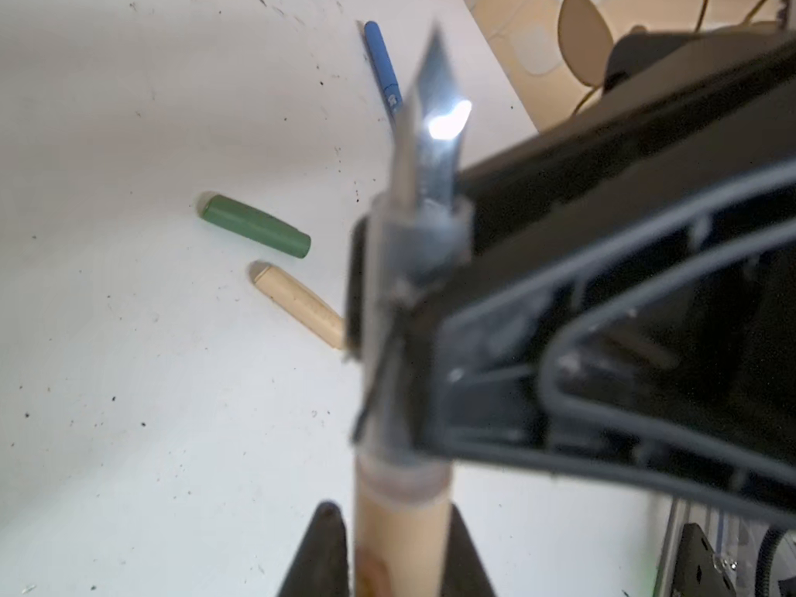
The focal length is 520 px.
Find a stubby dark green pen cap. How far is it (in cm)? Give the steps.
Pixel: (228, 213)
Endpoints: (205, 204), (310, 246)
Span in pixels = sqrt((310 - 205)^2 + (246 - 204)^2) = 113 px
Real span: about 5.7 cm
Distance = focal length * real span / span in pixels = 520 * 5.7 / 113 = 26.2 cm
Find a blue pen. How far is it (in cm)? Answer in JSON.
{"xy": [372, 29], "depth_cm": 42.0}
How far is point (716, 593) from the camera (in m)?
0.413
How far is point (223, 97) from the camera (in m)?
0.296
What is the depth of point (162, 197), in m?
0.246
